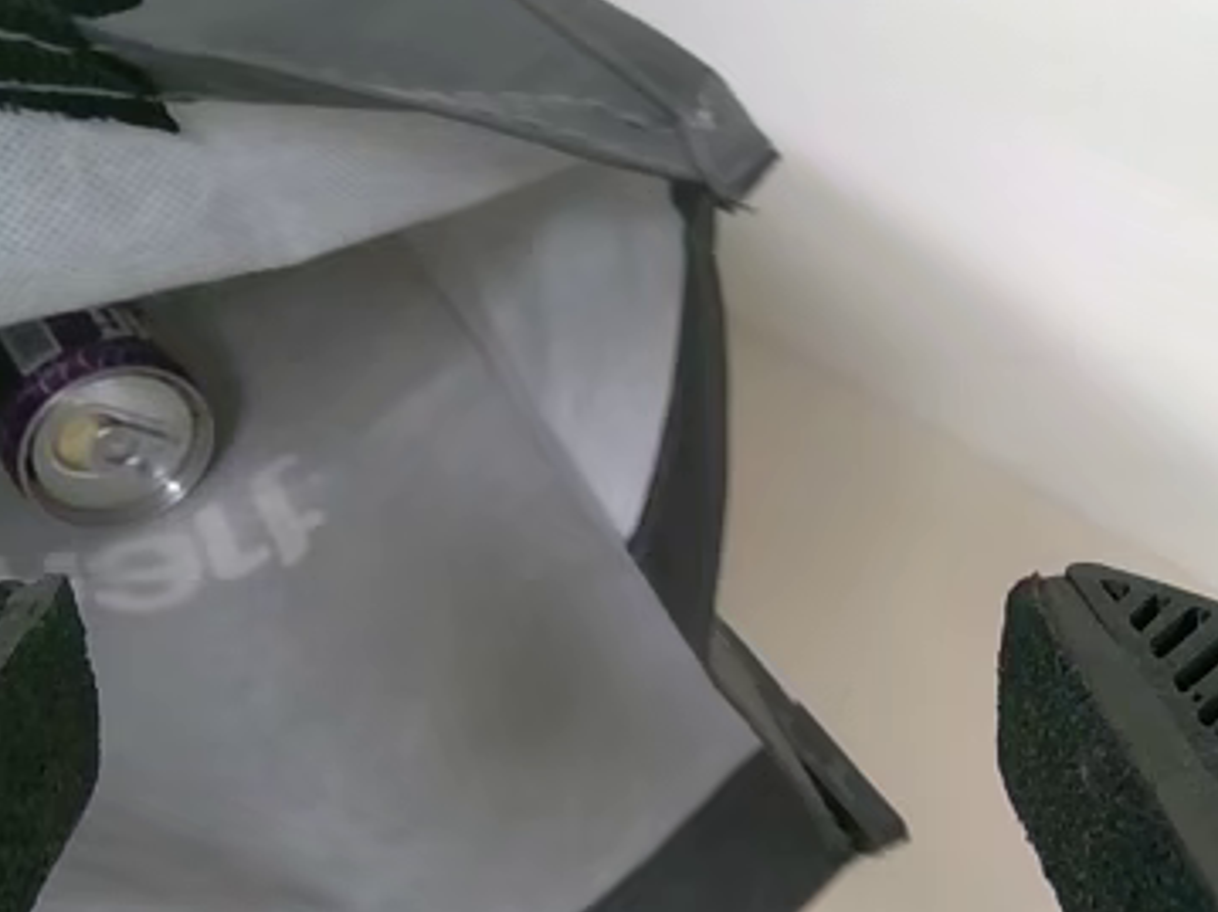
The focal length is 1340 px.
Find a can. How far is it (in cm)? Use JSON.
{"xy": [103, 432], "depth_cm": 37.0}
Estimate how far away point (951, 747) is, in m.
0.40
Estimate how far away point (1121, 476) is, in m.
0.43
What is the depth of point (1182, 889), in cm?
7.9
